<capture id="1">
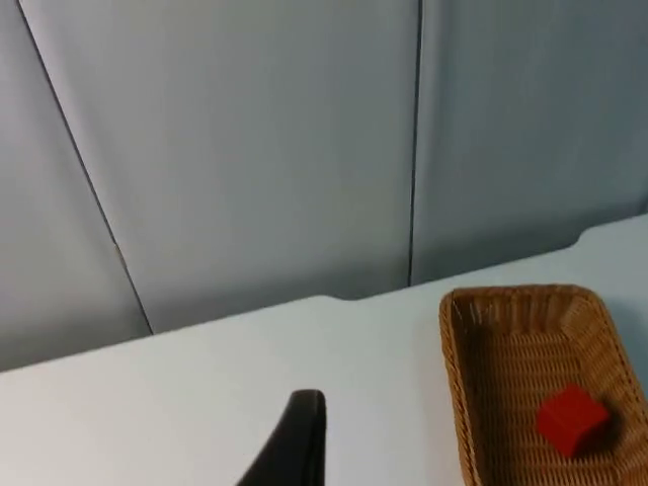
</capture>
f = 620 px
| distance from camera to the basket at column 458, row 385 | 68.1 cm |
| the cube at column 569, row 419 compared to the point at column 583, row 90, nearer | The cube at column 569, row 419 |
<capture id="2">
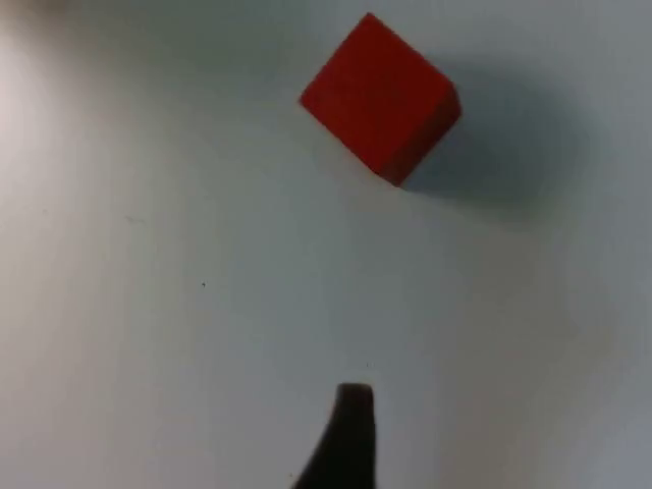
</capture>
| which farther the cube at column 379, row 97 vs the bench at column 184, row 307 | The bench |
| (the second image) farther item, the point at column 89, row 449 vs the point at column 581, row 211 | The point at column 89, row 449 |
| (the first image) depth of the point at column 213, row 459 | 71.6 cm |
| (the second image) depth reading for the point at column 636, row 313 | 27.8 cm |
